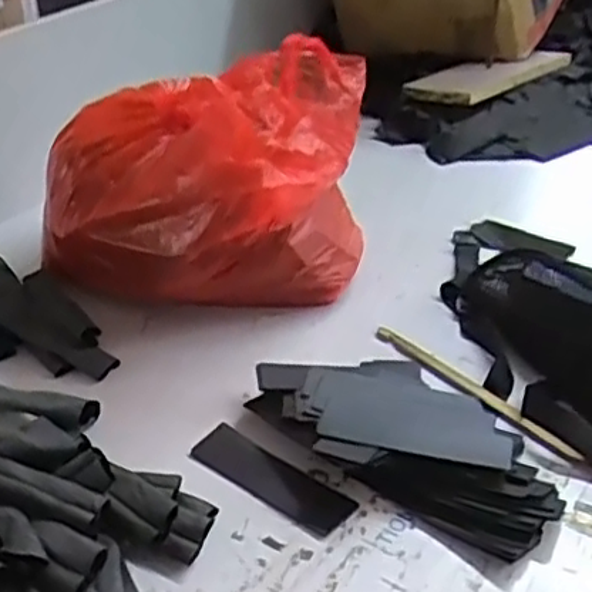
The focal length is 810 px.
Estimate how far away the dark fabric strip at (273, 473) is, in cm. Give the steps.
Opposite edges: (204, 437), (342, 522)
True span ≈ 13.8 cm
Span in pixels = √((342 − 204)² + (522 − 437)²) = 162 px
Depth = focal length × true span ÷ span in pixels = 810 × 13.8 ÷ 162 = 69.0 cm
